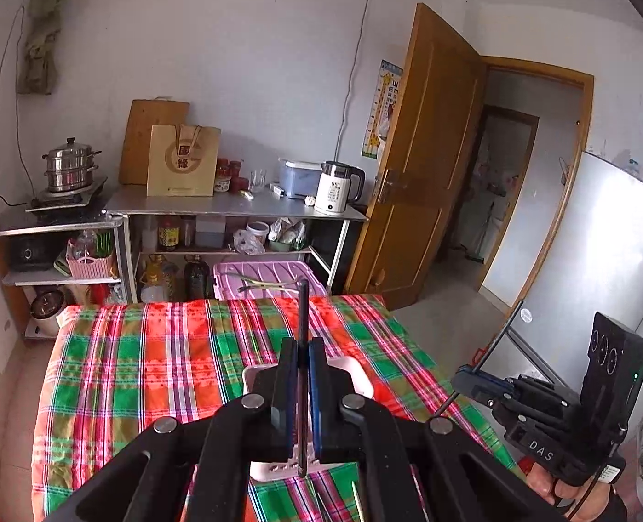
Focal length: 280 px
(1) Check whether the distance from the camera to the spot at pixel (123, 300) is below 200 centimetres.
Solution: yes
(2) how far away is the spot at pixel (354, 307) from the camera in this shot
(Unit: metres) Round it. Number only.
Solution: 0.71
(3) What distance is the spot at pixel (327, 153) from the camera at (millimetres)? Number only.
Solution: 1639
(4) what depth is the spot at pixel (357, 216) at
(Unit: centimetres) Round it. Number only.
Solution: 139
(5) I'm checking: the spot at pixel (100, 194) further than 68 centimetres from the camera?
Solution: yes
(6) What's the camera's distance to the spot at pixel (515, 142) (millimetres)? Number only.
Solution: 2560
